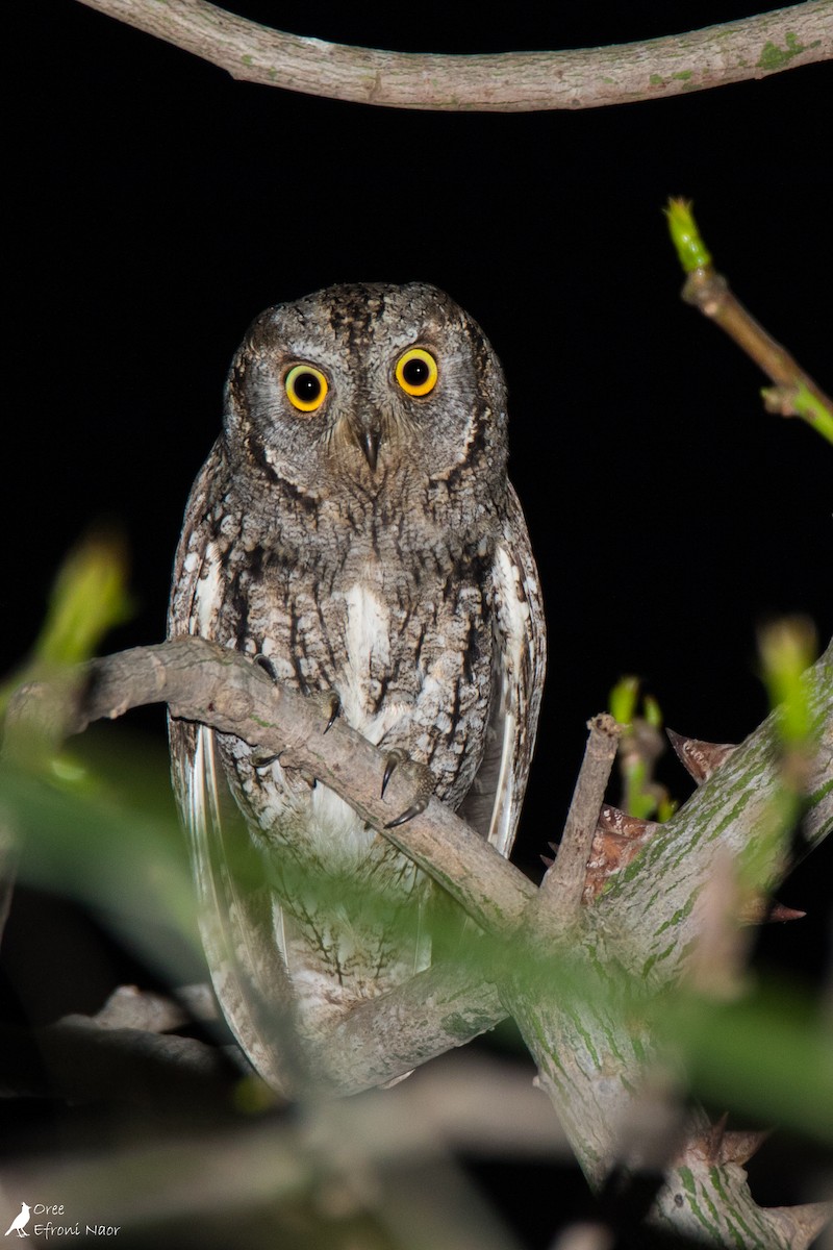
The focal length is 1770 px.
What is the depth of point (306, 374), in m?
0.403
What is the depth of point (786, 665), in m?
0.193
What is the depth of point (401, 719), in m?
0.409
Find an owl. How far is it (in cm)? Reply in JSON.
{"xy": [350, 626], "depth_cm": 40.3}
